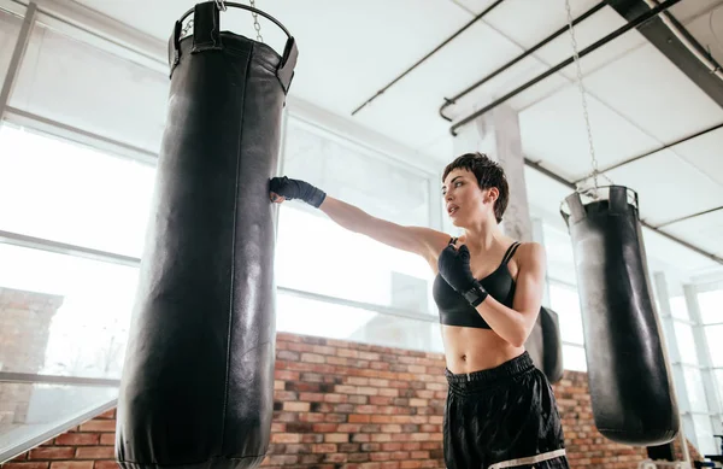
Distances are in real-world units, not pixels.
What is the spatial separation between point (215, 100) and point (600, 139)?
16.2 ft

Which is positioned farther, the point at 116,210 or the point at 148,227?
the point at 116,210

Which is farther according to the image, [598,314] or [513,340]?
[598,314]

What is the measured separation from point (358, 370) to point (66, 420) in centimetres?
226

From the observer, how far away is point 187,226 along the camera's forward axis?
1348mm

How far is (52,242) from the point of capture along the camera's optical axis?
3.24 meters

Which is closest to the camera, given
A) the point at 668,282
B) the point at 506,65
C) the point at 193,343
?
the point at 193,343

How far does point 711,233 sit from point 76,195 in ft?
28.2

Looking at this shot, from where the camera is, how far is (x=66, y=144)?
3.53 metres

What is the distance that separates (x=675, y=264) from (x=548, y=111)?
19.3 ft

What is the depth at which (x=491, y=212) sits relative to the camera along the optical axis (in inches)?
81.4

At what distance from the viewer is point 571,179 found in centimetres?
628

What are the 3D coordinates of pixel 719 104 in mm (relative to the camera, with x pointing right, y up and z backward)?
(3079, 1118, -4188)

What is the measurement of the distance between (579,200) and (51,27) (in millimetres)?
4116

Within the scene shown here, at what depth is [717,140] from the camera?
17.0 ft

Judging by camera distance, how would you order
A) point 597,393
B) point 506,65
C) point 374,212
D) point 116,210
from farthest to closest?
point 374,212
point 506,65
point 116,210
point 597,393

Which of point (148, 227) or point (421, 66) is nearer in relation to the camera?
point (148, 227)

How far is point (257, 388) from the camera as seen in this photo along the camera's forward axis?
1.31 m

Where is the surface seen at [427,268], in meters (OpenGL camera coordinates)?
(0.74, -0.38, -5.49)

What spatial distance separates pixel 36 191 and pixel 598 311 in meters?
3.77

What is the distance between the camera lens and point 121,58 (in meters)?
4.02

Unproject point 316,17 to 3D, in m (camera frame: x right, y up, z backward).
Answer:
(-0.36, 1.71, -3.84)

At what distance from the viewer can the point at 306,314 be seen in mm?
4270
